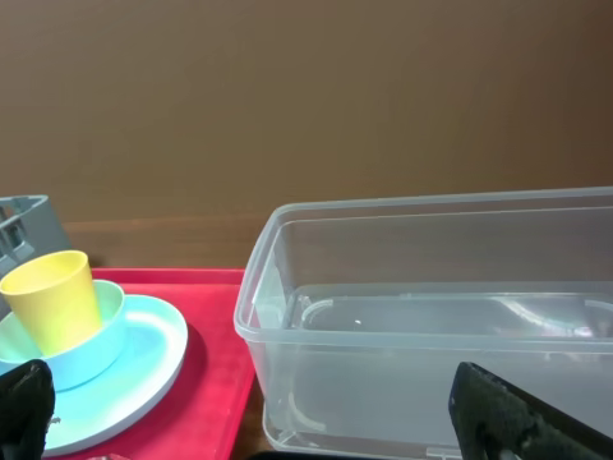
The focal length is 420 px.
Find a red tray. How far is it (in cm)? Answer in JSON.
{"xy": [188, 428], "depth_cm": 30.1}
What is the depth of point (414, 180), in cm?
56.7
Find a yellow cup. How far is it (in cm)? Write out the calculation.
Pixel: (46, 288)
Opposite edges: (19, 320), (92, 283)
Size in pixels = √((92 − 19)² + (320 − 283)²) = 82 px
Actual size ≈ 6.6 cm
Depth = focal length × actual size ÷ size in pixels = 420 × 6.6 ÷ 82 = 33.8 cm
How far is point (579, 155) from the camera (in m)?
0.508
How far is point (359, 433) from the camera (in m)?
0.268
